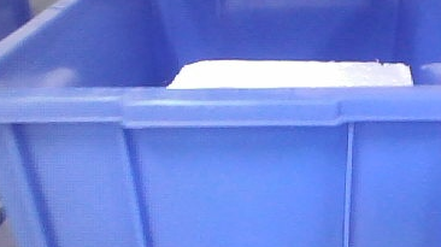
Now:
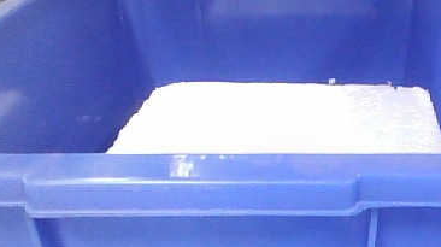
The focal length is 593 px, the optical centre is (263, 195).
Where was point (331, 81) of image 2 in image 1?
[331, 63]
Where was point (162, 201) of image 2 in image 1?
[210, 116]
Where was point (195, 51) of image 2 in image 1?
[215, 37]
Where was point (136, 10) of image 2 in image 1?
[165, 2]
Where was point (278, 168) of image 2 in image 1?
[287, 94]
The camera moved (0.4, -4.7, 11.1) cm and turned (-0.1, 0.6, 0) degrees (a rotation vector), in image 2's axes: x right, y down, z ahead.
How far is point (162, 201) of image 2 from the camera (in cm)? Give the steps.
Same point in image 1: (210, 116)
Lens distortion: small
Corrected for the turn = (210, 116) rotated by (0.1, -0.6, 0) degrees = (204, 115)
Disparity in y = 115 - 201 = -86 px
Pixels from centre = 115 - 195 = -80 px
Depth = (focal length * move down - pixels from centre * move ahead) / disparity = (593 * (-4.7) - (-80) * 11.1) / (-86) = (-2787.1 - (-888)) / (-86) = -1899.1 / (-86) = 22.1 cm
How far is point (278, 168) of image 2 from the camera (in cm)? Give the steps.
Same point in image 1: (287, 94)
Lens distortion: small
Corrected for the turn = (287, 94) rotated by (0.1, -0.6, 0) degrees = (281, 93)
Disparity in y = 93 - 168 = -75 px
Pixels from centre = 93 - 195 = -102 px
Depth = (focal length * move down - pixels from centre * move ahead) / disparity = (593 * (-4.7) - (-102) * 11.1) / (-75) = (-2787.1 - (-1132.2)) / (-75) = -1654.9 / (-75) = 22.1 cm
